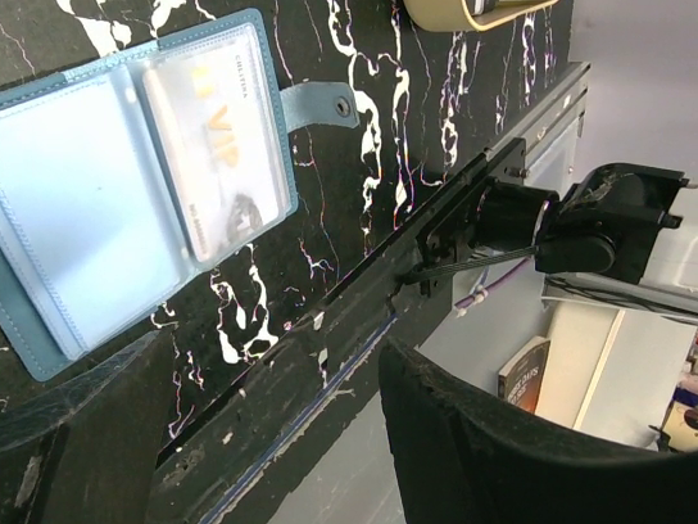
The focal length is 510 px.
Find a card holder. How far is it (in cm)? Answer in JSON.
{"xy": [87, 188], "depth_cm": 18.6}
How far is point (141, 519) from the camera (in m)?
0.12
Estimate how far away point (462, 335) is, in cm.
53.9
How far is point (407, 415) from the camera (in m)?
0.11
